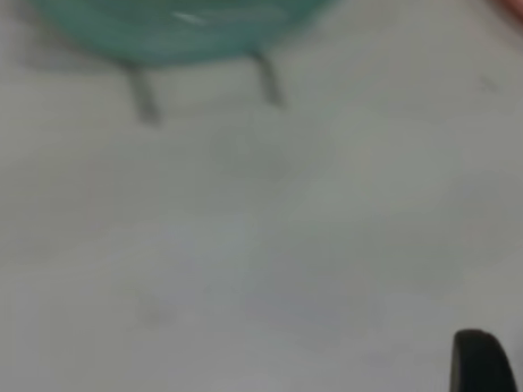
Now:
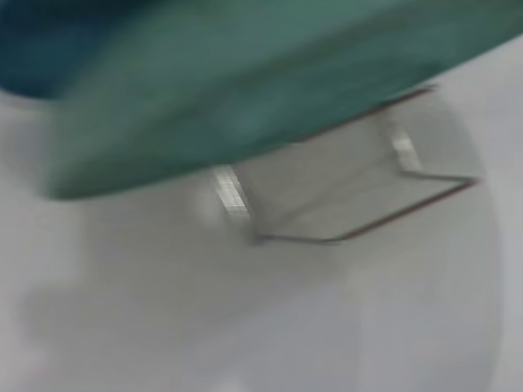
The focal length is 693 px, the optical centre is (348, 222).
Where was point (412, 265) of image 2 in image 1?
[269, 162]
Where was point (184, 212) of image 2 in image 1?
[98, 91]
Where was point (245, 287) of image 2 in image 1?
[134, 150]
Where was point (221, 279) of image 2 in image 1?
[116, 141]
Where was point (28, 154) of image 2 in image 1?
out of view
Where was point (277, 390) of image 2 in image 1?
[144, 231]
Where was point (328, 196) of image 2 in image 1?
[210, 102]
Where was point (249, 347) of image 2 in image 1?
[127, 193]
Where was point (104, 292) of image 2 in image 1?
[24, 132]
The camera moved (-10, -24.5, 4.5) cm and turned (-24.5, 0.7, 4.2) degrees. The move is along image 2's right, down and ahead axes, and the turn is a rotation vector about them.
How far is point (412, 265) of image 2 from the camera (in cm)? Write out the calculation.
In image 1: (269, 162)
Lens distortion: small
With the camera's turn undone = (269, 162) rotated by (24.5, -0.7, -4.2) degrees = (232, -162)
Disparity in y = -162 − 265 = -427 px
Pixels from centre = -162 − 222 = -384 px
Depth = (focal length × move down − pixels from centre × move ahead) ÷ disparity = (693 × (-24.5) − (-384) × 4.5) ÷ (-427) = (-16978.5 − (-1728)) ÷ (-427) = -15250.5 ÷ (-427) = 35.7 cm
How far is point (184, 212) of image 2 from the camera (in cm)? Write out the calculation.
In image 1: (98, 91)
Lens distortion: small
With the camera's turn undone = (98, 91) rotated by (24.5, -0.7, -4.2) degrees = (15, -243)
Disparity in y = -243 − 212 = -455 px
Pixels from centre = -243 − 222 = -465 px
Depth = (focal length × move down − pixels from centre × move ahead) ÷ disparity = (693 × (-24.5) − (-465) × 4.5) ÷ (-455) = (-16978.5 − (-2092.5)) ÷ (-455) = -14886 ÷ (-455) = 32.7 cm
